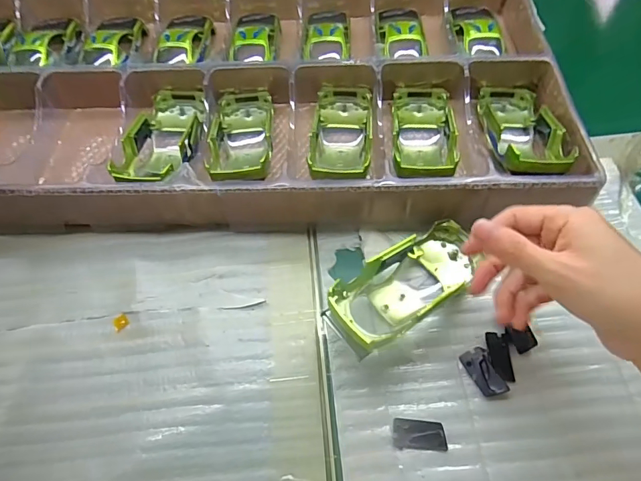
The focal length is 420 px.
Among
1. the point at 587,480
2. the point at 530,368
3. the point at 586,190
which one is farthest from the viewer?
the point at 586,190

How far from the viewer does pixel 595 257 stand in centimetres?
22.1

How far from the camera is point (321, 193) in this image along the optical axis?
0.327 metres

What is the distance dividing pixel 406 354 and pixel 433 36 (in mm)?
399

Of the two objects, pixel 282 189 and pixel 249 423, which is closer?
pixel 249 423

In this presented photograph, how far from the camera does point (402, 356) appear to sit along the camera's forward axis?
299 millimetres

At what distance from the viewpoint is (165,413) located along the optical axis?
0.922 ft

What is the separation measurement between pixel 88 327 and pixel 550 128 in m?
0.413

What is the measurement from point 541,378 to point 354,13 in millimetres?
436

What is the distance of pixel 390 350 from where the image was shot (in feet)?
0.992

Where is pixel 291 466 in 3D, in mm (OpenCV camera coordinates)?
(-19, 146, 266)

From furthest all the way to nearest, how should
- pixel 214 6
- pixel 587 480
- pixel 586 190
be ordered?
pixel 214 6, pixel 586 190, pixel 587 480

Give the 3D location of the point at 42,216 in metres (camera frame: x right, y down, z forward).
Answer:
(-0.239, -0.021, 0.362)

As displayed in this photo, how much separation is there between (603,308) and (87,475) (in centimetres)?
32.2

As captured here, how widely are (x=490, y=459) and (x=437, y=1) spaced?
46.9cm

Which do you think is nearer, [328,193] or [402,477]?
[402,477]

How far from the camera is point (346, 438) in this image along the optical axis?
27.1 cm

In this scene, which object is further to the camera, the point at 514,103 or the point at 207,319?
the point at 514,103

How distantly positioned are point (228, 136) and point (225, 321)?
192mm

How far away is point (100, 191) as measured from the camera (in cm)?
33.3

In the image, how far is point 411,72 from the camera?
413 mm

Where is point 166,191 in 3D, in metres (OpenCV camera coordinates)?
(-0.120, -0.038, 0.329)

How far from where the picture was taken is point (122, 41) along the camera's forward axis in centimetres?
46.7
